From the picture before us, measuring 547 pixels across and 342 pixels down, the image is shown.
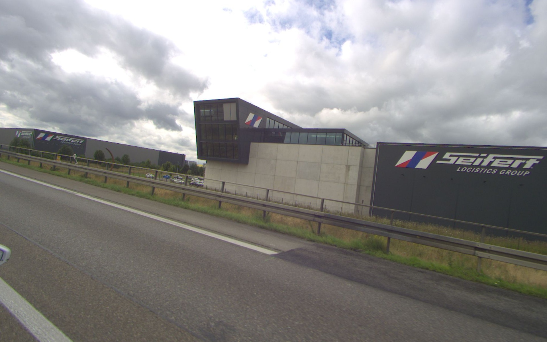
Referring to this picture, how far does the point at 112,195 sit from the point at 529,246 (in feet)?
131

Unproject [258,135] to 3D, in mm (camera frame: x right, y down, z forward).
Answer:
(-4601, -11815, 79556)

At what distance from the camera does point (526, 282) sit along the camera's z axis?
589 inches

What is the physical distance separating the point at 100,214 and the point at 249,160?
231ft

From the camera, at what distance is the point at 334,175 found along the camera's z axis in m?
63.7

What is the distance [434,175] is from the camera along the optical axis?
53055 millimetres

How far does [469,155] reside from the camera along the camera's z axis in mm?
50346

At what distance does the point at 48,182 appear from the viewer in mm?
12185

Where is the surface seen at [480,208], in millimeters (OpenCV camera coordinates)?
(35844, 4982, 49033)

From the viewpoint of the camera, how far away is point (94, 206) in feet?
27.1

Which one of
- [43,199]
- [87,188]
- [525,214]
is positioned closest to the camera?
[43,199]

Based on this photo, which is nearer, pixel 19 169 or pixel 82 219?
pixel 82 219

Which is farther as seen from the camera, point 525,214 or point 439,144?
point 439,144

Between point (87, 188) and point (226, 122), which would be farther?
point (226, 122)

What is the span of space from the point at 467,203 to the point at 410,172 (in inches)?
419

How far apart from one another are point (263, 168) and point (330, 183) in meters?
19.2

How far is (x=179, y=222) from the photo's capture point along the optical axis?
764 cm

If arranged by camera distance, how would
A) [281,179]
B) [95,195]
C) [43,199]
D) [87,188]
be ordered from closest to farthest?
[43,199] < [95,195] < [87,188] < [281,179]

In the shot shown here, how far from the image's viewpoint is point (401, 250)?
22365mm

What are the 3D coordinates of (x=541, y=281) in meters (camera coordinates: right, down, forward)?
(16.41, 6.10, 17.28)

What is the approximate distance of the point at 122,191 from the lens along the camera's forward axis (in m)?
12.6

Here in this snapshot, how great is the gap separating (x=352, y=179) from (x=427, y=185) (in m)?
14.4

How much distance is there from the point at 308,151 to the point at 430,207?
92.3 ft
